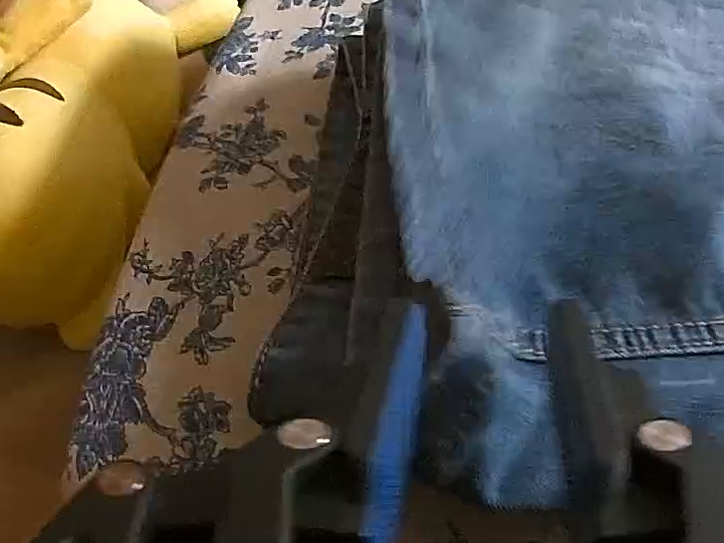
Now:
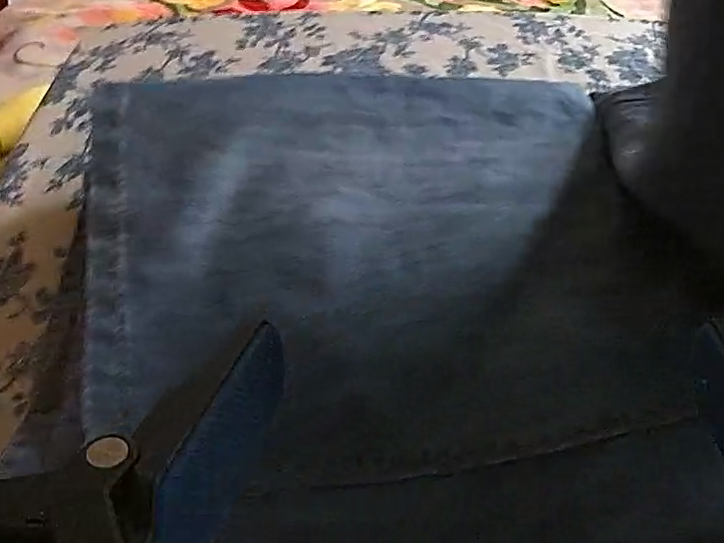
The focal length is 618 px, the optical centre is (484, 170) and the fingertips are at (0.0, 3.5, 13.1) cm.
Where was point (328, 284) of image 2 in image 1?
[669, 145]
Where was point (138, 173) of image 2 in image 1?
[443, 7]
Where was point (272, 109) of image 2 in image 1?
out of view
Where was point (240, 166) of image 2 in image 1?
[553, 23]
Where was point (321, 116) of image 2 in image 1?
out of view
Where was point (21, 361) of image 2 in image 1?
[276, 231]
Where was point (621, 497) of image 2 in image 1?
out of view
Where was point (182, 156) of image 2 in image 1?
[492, 2]
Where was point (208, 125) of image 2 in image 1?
out of view
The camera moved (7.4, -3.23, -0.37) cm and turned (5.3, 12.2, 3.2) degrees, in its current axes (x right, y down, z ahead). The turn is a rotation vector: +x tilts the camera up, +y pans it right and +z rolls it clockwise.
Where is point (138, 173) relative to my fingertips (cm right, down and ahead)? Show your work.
Same point in image 1: (443, 7)
Lens distortion: too large to triangulate
Estimated depth ~ 21.9 cm
Right of the camera ~ -13.8 cm
Down from the camera ~ 0.2 cm
From the fingertips = (right, down, depth) - fingertips = (-13.8, 0.2, 21.9) - (0.0, 3.5, 13.1) = (-13.8, -3.3, 8.8) cm
If I closed now, would that point be between the fingertips? no
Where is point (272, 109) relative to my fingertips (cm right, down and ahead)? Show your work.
Same point in image 1: out of view, so can't triangulate
Estimated depth ~ 26.3 cm
Right of the camera ~ -9.4 cm
Down from the camera ~ -2.7 cm
From the fingertips = (right, down, depth) - fingertips = (-9.4, -2.7, 26.3) - (0.0, 3.5, 13.1) = (-9.4, -6.2, 13.2) cm
If I closed now, would that point be between the fingertips? no
